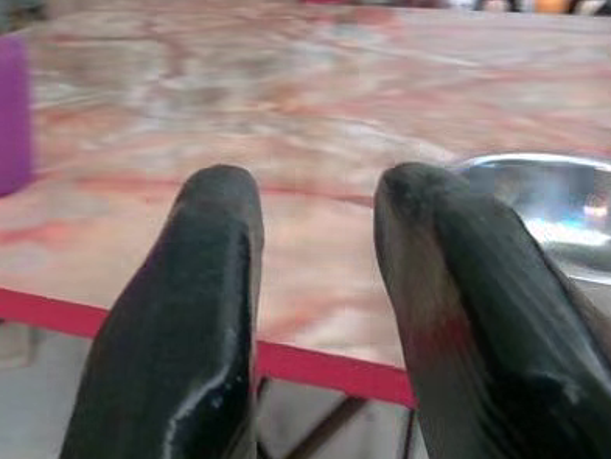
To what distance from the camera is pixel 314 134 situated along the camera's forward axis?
0.47 m

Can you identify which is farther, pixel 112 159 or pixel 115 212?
pixel 112 159

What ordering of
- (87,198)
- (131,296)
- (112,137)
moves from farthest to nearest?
(112,137) > (87,198) > (131,296)

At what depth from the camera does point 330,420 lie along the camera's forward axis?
642mm

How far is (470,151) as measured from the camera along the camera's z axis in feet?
1.45

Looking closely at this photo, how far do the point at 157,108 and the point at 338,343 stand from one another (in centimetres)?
34.6

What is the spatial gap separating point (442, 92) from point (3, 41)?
37.4 centimetres

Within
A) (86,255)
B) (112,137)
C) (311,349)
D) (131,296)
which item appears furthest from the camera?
(112,137)

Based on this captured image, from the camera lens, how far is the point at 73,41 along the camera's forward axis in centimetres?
77.7

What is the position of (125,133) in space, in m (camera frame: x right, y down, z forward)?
(-0.138, -0.074, 0.468)

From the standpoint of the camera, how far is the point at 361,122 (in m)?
0.50

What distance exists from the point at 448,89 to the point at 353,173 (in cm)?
22.6

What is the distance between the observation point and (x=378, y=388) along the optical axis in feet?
0.78

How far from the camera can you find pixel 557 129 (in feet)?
1.60

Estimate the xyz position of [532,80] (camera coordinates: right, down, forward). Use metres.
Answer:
(0.215, -0.143, 0.623)

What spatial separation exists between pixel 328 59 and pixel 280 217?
1.281 ft

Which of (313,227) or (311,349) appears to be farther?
(313,227)

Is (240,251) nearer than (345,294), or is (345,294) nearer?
(240,251)

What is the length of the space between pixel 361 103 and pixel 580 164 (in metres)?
0.26

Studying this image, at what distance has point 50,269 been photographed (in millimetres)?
290

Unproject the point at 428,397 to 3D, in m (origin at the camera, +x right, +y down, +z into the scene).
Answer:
(0.015, 0.021, 0.081)

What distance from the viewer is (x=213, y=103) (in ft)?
1.76

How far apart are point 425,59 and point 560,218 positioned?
42.1 centimetres
